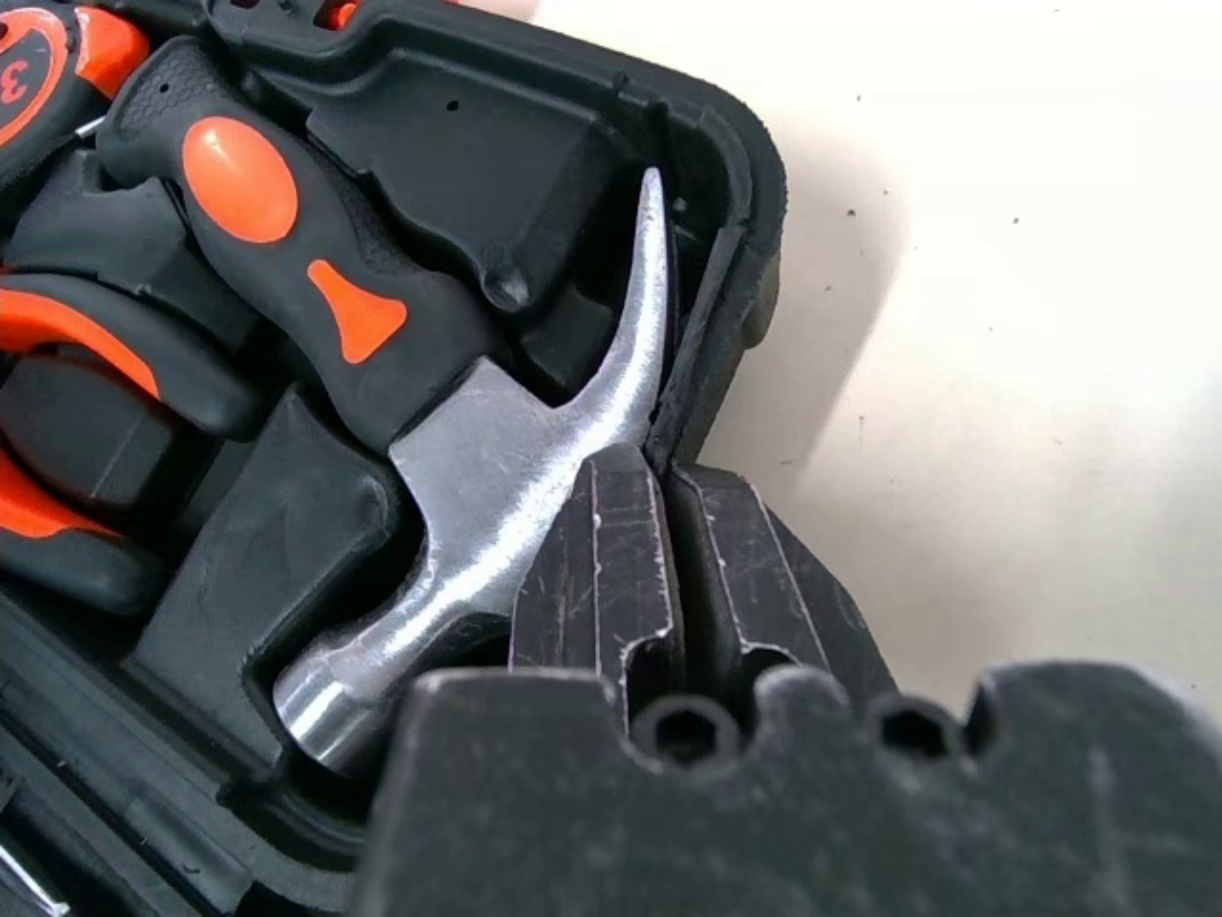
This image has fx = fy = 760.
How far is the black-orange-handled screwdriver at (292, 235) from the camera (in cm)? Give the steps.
Physical size ≈ 2.5 cm
Endpoints: (235, 290), (349, 182)
Size in pixels = √((349 − 235)² + (290 − 182)²) = 157 px
Distance = focal length × physical size / size in pixels = 760 × 2.5 / 157 = 12.1 cm
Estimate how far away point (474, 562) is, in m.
0.11
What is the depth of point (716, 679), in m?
0.07
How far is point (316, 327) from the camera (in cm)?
11.4
